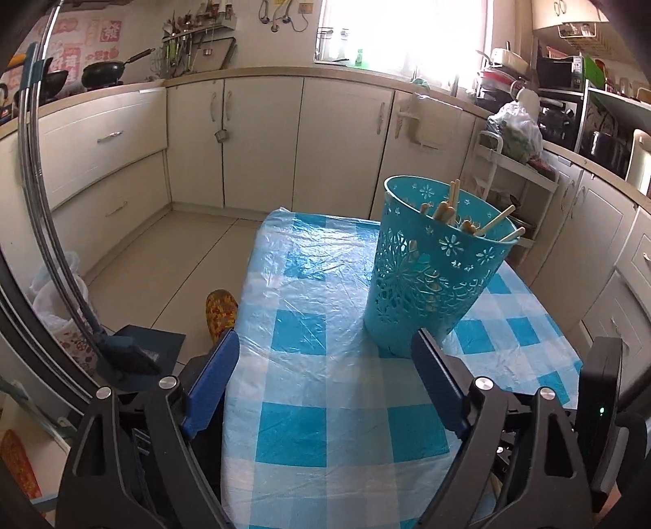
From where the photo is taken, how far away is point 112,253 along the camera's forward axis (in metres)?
0.856

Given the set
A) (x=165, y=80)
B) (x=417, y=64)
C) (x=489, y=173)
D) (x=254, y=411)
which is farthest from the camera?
(x=417, y=64)

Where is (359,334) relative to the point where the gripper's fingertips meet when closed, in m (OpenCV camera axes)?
(0.040, 0.042, 0.134)

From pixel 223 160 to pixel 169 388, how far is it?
3.975 feet

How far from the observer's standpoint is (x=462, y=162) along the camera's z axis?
90.7 cm

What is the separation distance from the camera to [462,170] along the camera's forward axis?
3.042ft

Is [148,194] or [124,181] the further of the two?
[148,194]

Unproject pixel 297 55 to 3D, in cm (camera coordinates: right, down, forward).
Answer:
(-16.0, -126.6, 112.0)

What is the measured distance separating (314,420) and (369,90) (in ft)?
3.450

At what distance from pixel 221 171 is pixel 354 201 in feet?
2.181

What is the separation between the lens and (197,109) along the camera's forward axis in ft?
2.960

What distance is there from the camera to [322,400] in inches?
7.81

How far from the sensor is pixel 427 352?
0.308 ft

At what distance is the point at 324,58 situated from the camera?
116.2cm

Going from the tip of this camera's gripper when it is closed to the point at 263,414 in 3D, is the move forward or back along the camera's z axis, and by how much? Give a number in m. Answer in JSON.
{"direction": "forward", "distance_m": 0.048}

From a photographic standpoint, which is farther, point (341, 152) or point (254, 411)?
point (341, 152)

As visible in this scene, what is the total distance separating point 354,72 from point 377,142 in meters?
0.316

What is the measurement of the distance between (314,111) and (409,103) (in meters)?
0.383

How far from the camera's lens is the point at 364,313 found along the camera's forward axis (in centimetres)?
27.8

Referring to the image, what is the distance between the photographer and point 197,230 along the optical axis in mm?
1143

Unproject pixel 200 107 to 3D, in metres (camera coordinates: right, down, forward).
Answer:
(-0.575, -0.733, 0.895)

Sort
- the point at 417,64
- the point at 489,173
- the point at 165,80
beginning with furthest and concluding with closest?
the point at 417,64 > the point at 165,80 > the point at 489,173

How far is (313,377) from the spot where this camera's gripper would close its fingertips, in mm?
111

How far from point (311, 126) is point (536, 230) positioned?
3.510 ft

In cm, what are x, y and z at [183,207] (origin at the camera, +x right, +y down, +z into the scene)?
(-80.0, -32.4, 124.8)

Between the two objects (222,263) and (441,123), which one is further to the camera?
(222,263)

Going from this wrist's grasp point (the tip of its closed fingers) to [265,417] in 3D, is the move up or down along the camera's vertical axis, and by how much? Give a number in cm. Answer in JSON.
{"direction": "down", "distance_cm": 9.2}
